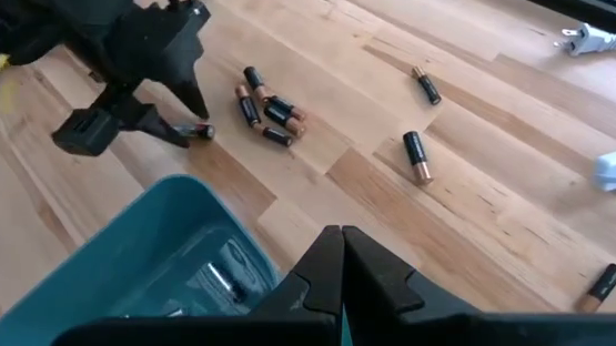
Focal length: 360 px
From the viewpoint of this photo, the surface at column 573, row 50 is 33.0 centimeters away.
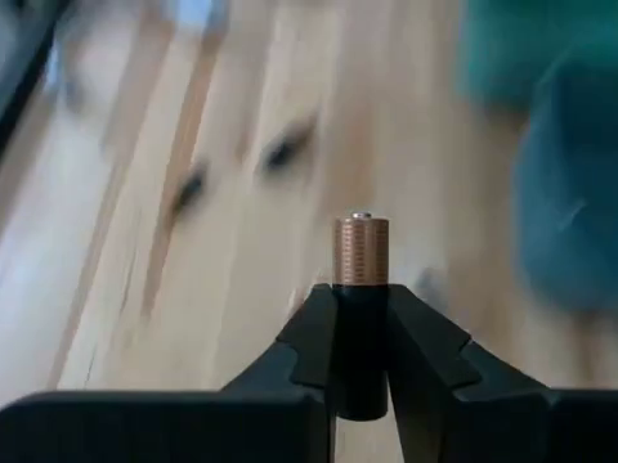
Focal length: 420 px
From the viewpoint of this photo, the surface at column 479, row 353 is 6.8 centimeters away.
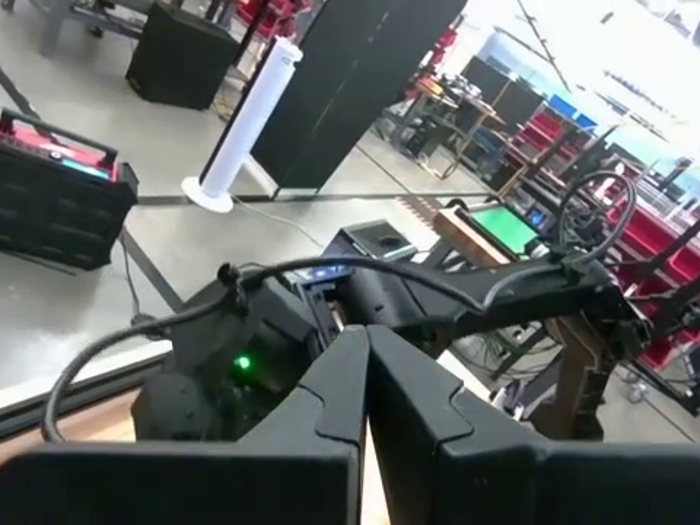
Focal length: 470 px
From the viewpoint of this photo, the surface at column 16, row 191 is 147.5 centimeters away.
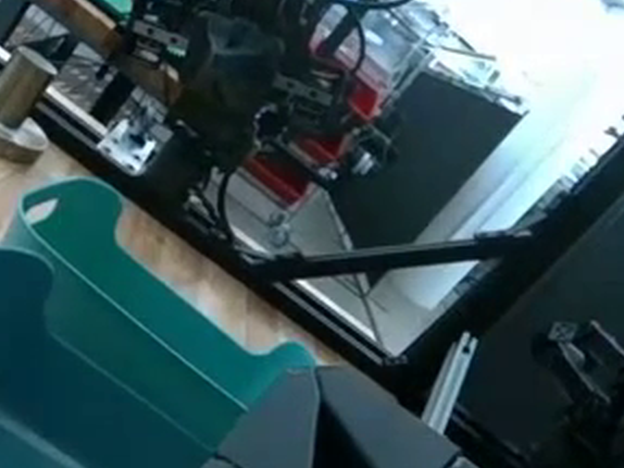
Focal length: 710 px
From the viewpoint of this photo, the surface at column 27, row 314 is 31.7 centimeters away.
